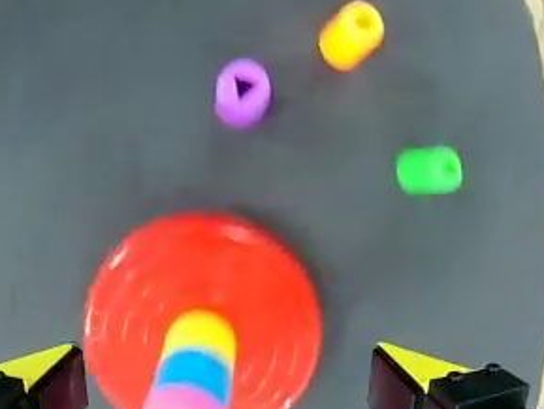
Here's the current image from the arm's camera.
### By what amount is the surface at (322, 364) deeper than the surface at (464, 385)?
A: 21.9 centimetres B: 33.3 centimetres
A

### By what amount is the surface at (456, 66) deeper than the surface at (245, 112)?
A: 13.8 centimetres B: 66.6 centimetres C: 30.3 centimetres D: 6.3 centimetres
D

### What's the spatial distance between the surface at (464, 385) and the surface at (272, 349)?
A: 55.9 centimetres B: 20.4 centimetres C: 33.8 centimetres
B

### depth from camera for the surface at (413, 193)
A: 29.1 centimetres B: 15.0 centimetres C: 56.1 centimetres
A

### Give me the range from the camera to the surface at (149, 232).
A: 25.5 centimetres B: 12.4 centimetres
A

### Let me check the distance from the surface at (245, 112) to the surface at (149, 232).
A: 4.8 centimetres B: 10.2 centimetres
B

